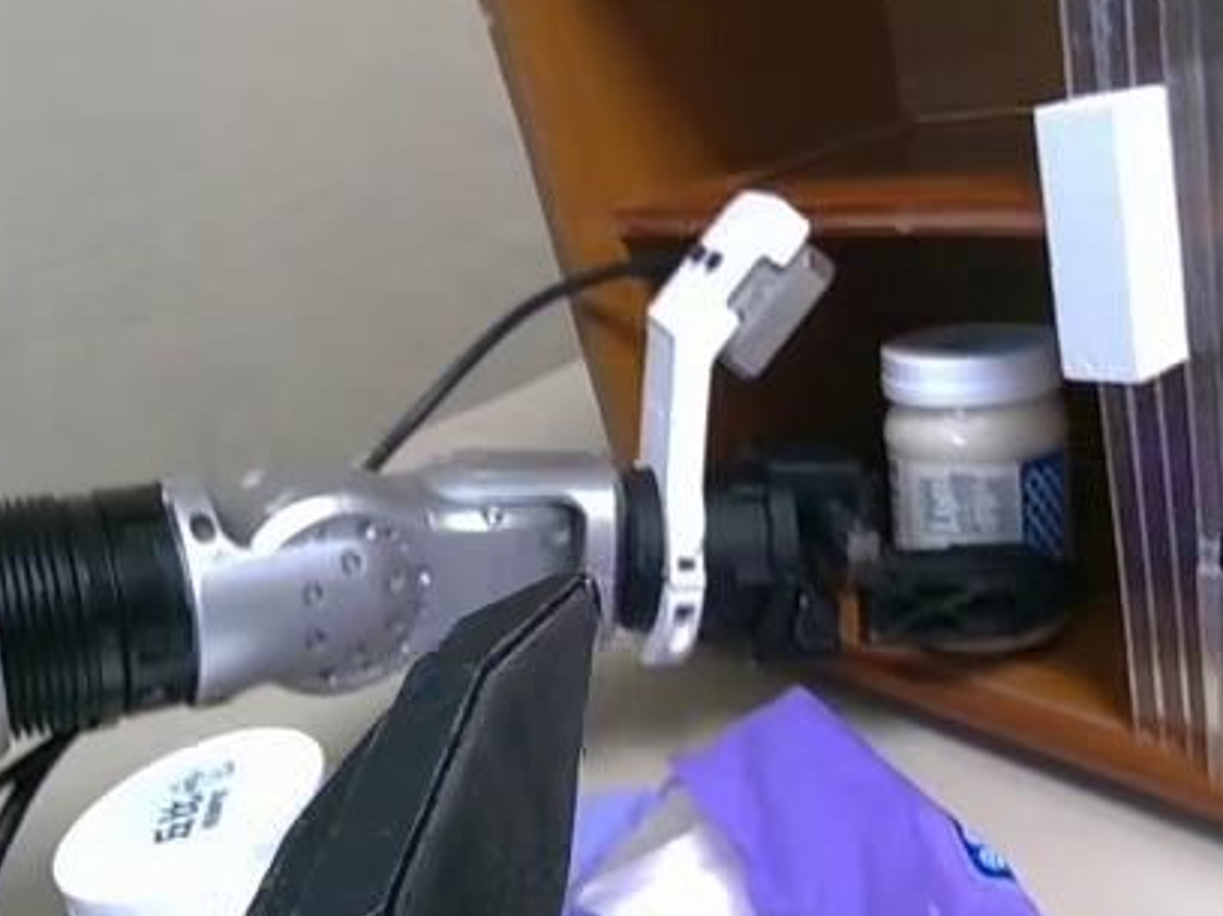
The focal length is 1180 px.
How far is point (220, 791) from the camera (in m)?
0.25
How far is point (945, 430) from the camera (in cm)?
32.8
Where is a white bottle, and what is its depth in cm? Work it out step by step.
Position in the image: (972, 430)
Endpoints: (970, 325), (979, 541)
Apparent size = sqrt((979 - 970)^2 + (541 - 325)^2) = 216 px
True size: about 6.3 cm
Depth = focal length * true size / apparent size = 1180 * 6.3 / 216 = 34.4 cm
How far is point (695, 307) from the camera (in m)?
0.31
